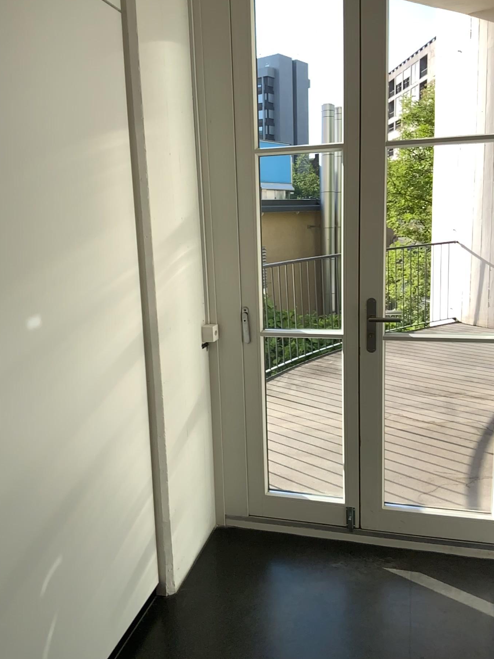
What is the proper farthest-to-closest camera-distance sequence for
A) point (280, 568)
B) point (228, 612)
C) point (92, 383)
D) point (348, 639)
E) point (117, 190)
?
point (280, 568) > point (228, 612) > point (348, 639) > point (117, 190) > point (92, 383)

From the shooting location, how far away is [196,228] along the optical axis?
2506mm

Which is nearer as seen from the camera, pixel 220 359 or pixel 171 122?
pixel 171 122

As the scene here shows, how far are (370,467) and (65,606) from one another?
1.42 metres

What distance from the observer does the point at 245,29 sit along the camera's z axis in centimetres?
237

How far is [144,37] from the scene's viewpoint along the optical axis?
200 cm

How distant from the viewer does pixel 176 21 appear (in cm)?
231

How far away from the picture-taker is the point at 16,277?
4.62 ft

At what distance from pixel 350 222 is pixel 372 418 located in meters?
0.85

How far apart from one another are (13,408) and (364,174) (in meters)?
1.62

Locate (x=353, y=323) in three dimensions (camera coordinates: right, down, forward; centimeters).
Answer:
(46, -2, 248)

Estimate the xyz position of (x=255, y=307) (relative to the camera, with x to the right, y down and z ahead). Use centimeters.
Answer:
(4, -10, 261)

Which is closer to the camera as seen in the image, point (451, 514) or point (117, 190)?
point (117, 190)

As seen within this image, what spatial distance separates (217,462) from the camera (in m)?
2.75

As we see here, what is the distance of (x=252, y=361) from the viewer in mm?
2640

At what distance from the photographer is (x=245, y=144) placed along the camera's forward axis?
246 centimetres

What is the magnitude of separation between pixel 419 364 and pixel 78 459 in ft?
4.68

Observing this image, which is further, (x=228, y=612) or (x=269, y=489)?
(x=269, y=489)

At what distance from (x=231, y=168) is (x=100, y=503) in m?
1.45

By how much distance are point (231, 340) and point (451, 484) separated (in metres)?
1.15

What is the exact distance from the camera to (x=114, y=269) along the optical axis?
6.21 feet

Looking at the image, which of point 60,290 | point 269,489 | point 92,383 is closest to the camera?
point 60,290

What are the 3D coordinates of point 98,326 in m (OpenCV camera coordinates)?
(-0.46, -0.01, 1.80)
